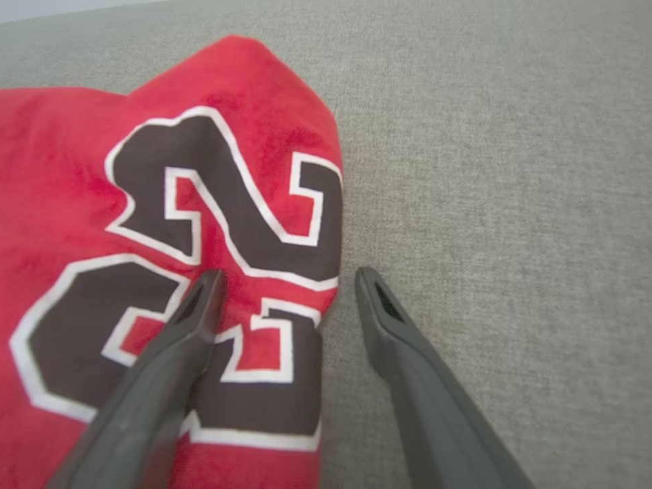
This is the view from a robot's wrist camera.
Of pixel 541,72 and pixel 495,420, the lower depth value goes to pixel 495,420.
The camera sees pixel 208,350 at a depth of 8.2 centimeters.
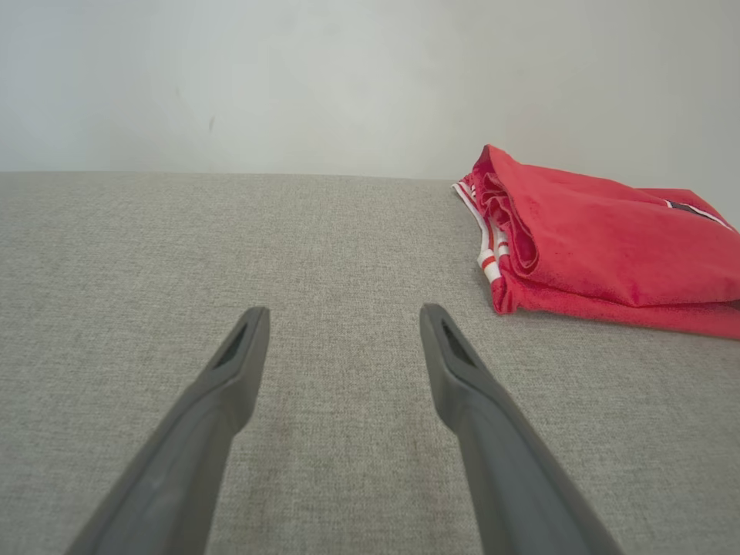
Of pixel 133,193 and pixel 498,508, the lower depth value goes to pixel 498,508.
The camera sees pixel 207,144 at a depth of 47.8 centimeters.
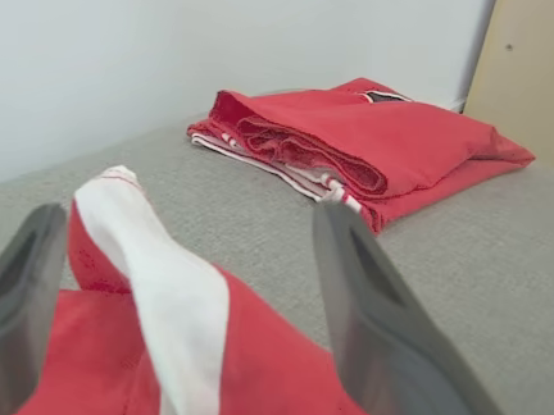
Of pixel 295,162 and pixel 26,41, the lower depth value goes to pixel 295,162.
The camera sees pixel 502,49 at a depth of 118.9 centimeters.
